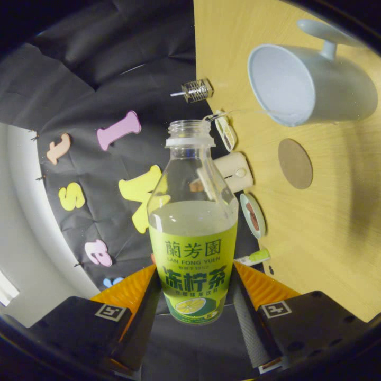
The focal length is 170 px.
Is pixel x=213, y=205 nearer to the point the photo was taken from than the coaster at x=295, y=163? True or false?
True
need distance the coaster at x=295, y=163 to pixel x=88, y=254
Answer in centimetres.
About 133.9 centimetres
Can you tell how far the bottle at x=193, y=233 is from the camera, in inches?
About 3.4 inches
